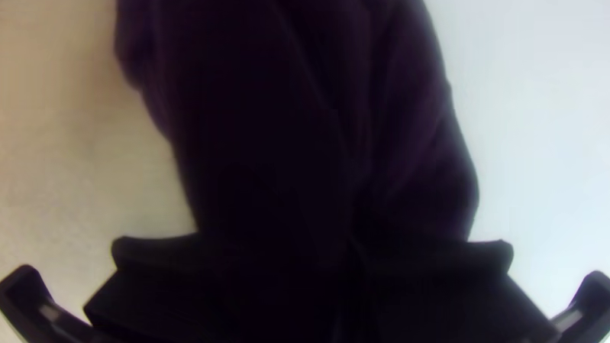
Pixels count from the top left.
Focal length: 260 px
Compared to pixel (116, 169), how much farther from the lens is pixel (534, 144)? (in cm) Round it. Say it as you would aloud.
Answer:
Twenty-four centimetres
Compared to pixel (164, 189), how much farther from the lens is pixel (461, 98)? (in cm) Round it. Say it as you would aloud.
Answer:
Thirty-two centimetres
So how far is pixel (534, 144) from pixel (505, 76)? (in cm) Round it. Say it as you would aloud.
Answer:
Thirteen centimetres
Is it more than 80 centimetres from the camera to pixel (525, 147)? Reply YES or NO.
Answer:
NO
Tell me the distance from the viewpoint to pixel (524, 16). (in cm) Round it. Say it as you would aloud.
Answer:
Twenty-eight centimetres
Work out how far pixel (116, 169) is from pixel (525, 147). (in cm) Round it. Say it as you would aloud.
Answer:
Fifty-three centimetres
What distance is pixel (505, 76) from the camera at? (in cm) Round it. Say it as you would aloud.
Answer:
Thirty-four centimetres
Tell me how far it is between pixel (164, 189) and pixel (461, 98). (in cm) Round it. Say it as you would aloud.
Answer:
Forty-nine centimetres
